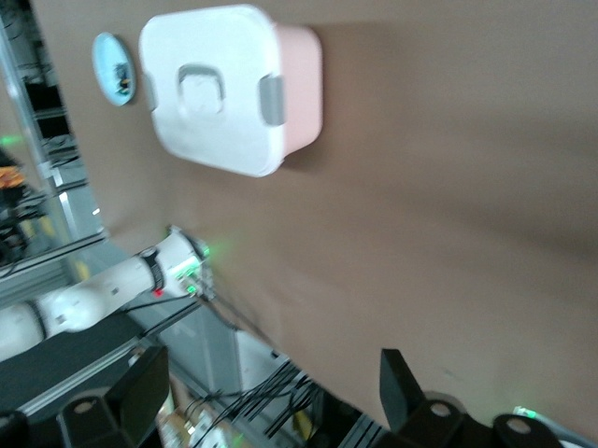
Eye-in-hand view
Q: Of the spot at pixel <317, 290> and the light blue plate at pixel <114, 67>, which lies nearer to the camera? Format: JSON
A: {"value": "spot at pixel <317, 290>"}
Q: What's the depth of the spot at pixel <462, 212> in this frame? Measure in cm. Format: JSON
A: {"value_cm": 54.3}
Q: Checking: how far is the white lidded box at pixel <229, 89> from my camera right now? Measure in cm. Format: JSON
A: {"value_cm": 54.2}
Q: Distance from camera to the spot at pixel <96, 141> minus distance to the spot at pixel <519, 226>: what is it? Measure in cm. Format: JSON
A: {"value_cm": 79.5}
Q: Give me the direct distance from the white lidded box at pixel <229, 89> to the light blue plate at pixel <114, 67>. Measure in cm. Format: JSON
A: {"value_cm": 66.5}
